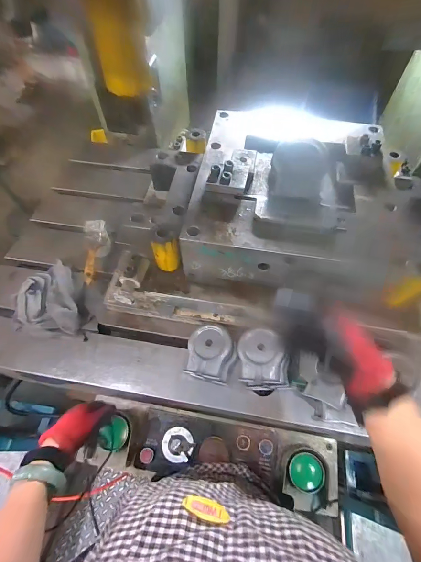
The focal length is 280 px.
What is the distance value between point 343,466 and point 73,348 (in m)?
0.890

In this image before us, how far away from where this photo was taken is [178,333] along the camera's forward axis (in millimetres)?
739

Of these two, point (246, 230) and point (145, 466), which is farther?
point (145, 466)

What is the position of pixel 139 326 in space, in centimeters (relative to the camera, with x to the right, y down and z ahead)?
(-18.4, 11.8, 71.7)

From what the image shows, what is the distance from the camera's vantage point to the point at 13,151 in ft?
6.094

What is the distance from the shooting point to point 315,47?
1185mm

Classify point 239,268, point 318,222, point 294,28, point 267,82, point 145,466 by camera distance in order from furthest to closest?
point 267,82 → point 294,28 → point 145,466 → point 239,268 → point 318,222

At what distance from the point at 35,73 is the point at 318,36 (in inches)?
68.82

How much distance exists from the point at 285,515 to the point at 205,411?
35.8 cm

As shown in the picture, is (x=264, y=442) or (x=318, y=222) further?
(x=264, y=442)

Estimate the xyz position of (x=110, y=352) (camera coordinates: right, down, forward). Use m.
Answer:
(-0.234, 0.168, 0.651)

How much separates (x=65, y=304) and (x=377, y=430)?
0.612 metres

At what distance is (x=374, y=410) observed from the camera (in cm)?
33.8

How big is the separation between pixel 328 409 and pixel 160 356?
1.224 ft

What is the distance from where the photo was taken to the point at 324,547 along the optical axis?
0.244 m

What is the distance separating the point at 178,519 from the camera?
0.848 ft

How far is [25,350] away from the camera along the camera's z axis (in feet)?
2.056

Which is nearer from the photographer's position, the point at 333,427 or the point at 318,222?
the point at 318,222

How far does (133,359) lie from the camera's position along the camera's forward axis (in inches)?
25.26

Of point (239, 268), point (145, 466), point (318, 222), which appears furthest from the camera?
point (145, 466)

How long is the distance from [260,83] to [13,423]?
2042 millimetres

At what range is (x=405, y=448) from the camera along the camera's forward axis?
304mm

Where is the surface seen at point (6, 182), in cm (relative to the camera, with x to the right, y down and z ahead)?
(-135.0, -64.8, 185.8)
